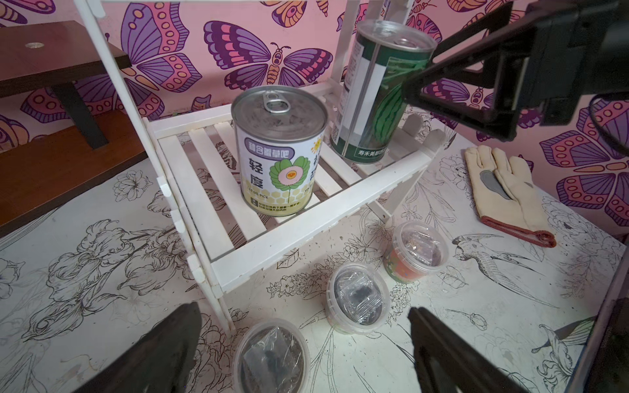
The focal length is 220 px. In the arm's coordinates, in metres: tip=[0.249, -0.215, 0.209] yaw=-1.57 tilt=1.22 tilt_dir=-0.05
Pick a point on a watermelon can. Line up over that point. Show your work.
Watermelon can: at (377, 102)
Where the gripper would land: (285, 365)
Gap right in the image ~ 0.071 m
Gap up in the image ~ 0.178 m
Image right, in the arm's axes = (cos(yaw), sin(yaw)) = (cos(-1.57), sin(-1.57)) = (0.001, -1.000)
Image up, in the arm's axes = (-sin(yaw), cos(yaw)) = (1.000, 0.001)
Move = gap right * image right + gap up * image up = 0.071 * (0.001, -1.000) + 0.178 * (1.000, 0.001) = (0.178, -0.071) m
New position = tip + move = (0.249, -0.215) + (0.178, -0.071) = (0.427, -0.286) m
Distance to move = sqrt(0.178**2 + (-0.071)**2) = 0.192 m
Lined up to begin with (within 0.02 m)? 0.192 >= 0.02, so no
